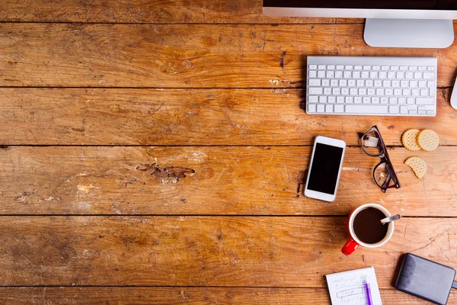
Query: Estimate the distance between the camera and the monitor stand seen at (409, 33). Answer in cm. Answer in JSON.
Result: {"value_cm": 111.2}
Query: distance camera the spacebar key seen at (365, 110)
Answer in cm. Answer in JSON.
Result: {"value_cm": 111.0}
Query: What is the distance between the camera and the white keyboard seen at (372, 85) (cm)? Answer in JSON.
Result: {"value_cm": 111.0}
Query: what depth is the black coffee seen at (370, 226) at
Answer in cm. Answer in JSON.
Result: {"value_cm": 109.0}
